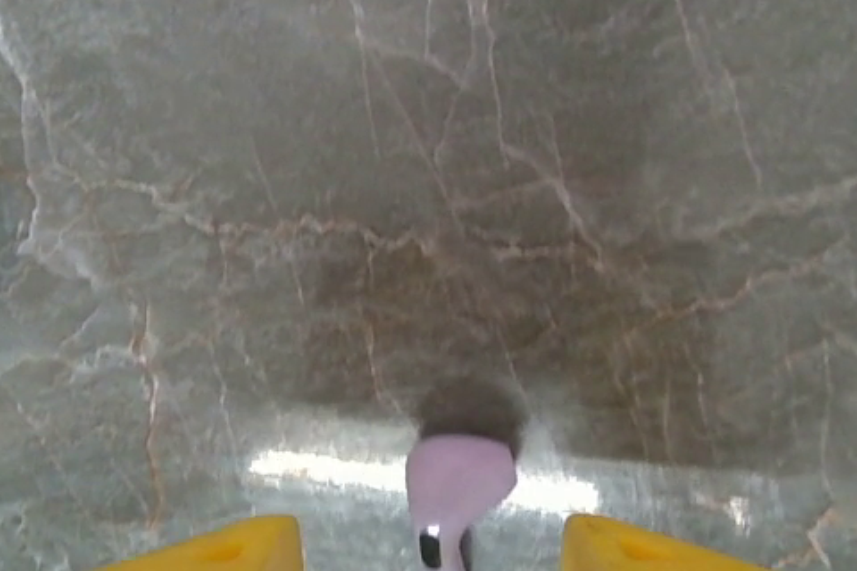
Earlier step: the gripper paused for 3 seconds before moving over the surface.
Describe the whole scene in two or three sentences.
A grey-green and brownish surface with pale, branching veins fills the view, with a bright reflection near the bottom. A small lilac object with a rounded end and a narrower stem sits at the bottom centre, between two yellow gripper fingers.

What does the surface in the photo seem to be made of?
Polished stone, like marble

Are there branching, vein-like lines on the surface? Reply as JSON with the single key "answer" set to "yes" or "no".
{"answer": "yes"}

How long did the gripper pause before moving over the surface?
3 seconds

